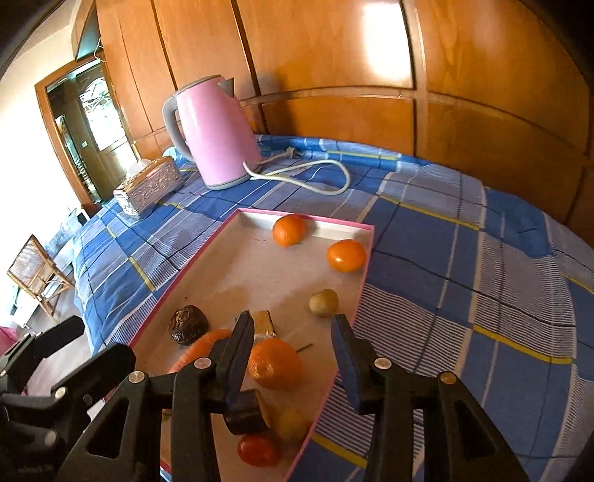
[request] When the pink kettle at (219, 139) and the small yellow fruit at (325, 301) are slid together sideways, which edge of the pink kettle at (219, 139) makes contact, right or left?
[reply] right
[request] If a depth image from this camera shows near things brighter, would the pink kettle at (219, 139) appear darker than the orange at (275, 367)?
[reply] yes
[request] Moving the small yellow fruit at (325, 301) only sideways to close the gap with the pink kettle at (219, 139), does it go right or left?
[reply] left
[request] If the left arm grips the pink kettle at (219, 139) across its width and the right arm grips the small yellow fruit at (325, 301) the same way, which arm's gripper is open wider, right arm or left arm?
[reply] left arm
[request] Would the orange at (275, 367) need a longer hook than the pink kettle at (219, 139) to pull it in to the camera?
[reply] no
